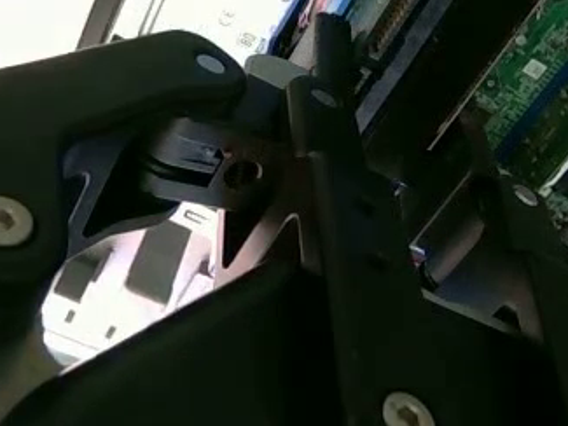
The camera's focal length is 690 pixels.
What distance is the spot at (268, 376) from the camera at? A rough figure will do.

7cm

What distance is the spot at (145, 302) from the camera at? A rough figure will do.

43cm

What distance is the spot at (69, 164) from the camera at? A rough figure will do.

9cm

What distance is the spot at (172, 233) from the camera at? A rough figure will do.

49cm

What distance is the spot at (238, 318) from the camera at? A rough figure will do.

8cm

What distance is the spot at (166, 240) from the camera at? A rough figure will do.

48cm

